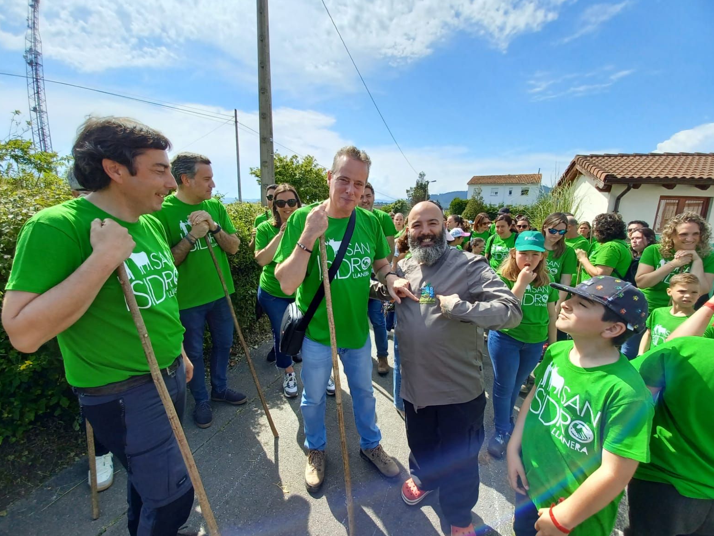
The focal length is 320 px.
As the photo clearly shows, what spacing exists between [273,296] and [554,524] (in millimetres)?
2903

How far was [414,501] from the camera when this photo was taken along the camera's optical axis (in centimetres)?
227

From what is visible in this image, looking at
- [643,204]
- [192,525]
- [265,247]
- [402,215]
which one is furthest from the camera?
[643,204]

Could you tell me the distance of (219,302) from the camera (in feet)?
10.5

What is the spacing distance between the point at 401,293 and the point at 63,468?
9.47ft

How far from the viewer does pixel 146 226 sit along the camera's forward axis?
1.70m

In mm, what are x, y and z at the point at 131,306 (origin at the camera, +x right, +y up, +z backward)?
(-951, -161, -1365)

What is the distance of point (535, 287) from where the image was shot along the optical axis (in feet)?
9.06

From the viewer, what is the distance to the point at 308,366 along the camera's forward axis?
239cm

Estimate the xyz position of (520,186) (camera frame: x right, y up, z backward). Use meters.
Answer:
(28.13, 14.02, -55.35)

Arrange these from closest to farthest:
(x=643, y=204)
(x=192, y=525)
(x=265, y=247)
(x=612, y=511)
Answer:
1. (x=612, y=511)
2. (x=192, y=525)
3. (x=265, y=247)
4. (x=643, y=204)

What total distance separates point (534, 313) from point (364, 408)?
1.61 meters

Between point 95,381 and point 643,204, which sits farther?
point 643,204

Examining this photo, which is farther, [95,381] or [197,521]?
[197,521]

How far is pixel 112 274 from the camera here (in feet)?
4.67

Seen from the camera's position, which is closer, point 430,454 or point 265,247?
point 430,454

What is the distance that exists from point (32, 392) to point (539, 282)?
3.99m

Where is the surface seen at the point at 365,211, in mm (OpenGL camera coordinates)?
(66, 447, -2546)

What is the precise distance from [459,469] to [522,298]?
1.29m

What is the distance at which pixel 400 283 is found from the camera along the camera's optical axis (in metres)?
2.06

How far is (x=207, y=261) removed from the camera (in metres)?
3.00

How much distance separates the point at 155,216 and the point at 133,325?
1666 millimetres

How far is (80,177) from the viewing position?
4.68 ft
